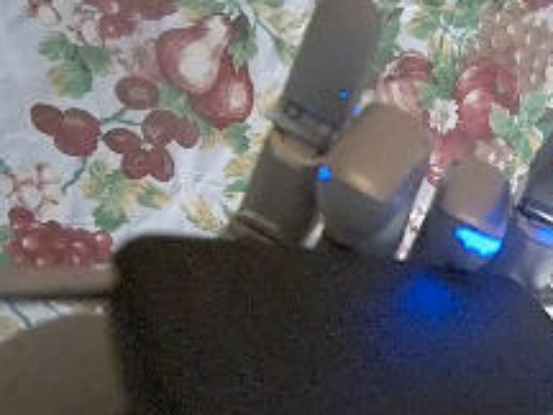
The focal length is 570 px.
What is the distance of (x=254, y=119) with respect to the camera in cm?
57.5

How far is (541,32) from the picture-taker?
0.521 metres

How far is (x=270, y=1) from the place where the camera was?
1.796 feet

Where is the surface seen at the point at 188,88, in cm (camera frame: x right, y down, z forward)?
(-6.9, -9.6, 57.6)

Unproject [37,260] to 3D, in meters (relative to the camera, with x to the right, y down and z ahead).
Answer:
(-0.210, 0.050, 0.636)

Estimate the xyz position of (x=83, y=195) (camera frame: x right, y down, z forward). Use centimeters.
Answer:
(-16.5, -0.6, 61.4)

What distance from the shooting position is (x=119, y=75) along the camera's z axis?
580 mm

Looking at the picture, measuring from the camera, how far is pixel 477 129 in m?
0.549

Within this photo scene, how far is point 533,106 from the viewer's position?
0.537 metres

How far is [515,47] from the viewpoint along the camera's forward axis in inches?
20.73

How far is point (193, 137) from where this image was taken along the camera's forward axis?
0.586m

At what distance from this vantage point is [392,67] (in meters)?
0.547
